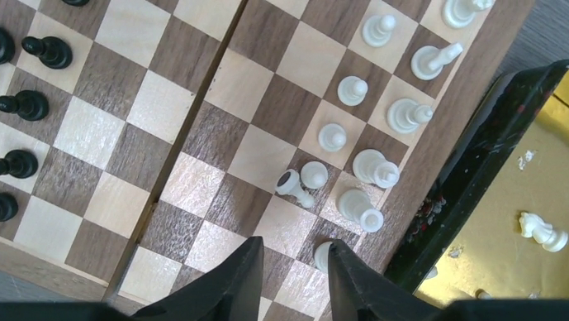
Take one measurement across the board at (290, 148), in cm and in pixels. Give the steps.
True span ≈ 14.0 cm
Endpoints: (202, 103), (413, 212)
Span in the image = √((413 - 202)² + (212 - 103)²) = 237 px
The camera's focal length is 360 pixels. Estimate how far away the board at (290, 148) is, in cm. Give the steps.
Distance from the camera = focal length × true span / span in the image = 360 × 14.0 / 237 = 21.3 cm
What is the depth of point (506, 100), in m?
0.211
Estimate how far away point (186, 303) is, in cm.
7.9
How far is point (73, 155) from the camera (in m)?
0.195
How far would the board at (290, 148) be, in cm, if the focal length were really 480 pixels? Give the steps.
Distance from the camera = focal length × true span / span in the image = 480 × 14.0 / 237 = 28.4 cm
